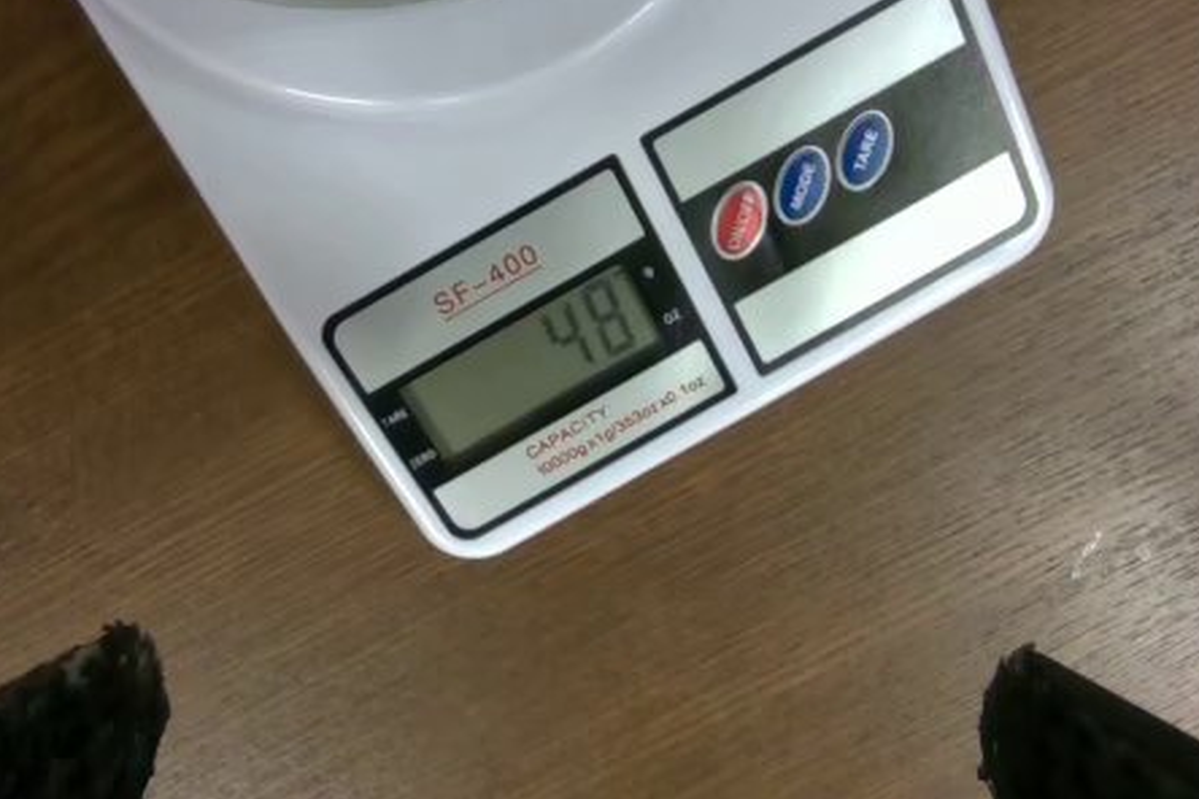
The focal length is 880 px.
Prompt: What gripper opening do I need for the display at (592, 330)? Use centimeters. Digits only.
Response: 1.7

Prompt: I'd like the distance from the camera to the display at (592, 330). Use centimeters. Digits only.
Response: 18.0

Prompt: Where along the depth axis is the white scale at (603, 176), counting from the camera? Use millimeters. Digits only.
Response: 172

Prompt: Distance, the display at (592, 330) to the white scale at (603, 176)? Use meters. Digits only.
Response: 0.031

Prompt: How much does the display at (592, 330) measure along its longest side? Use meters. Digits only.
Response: 0.051

